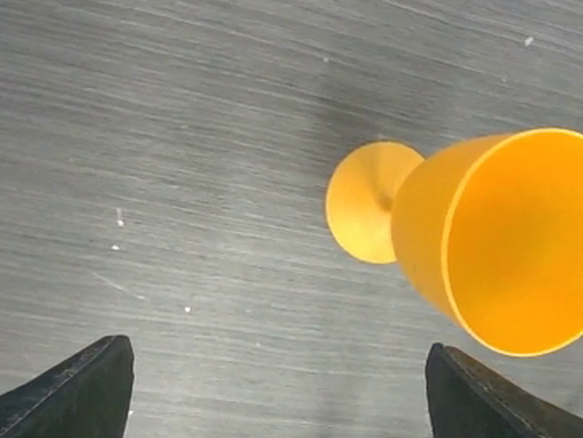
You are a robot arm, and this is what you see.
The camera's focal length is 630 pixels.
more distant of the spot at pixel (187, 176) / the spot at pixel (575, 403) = the spot at pixel (575, 403)
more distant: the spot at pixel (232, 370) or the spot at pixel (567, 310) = the spot at pixel (232, 370)
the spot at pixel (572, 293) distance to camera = 0.257 m
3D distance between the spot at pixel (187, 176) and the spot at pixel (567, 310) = 0.215 m
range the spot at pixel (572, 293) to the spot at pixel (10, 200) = 0.288 m
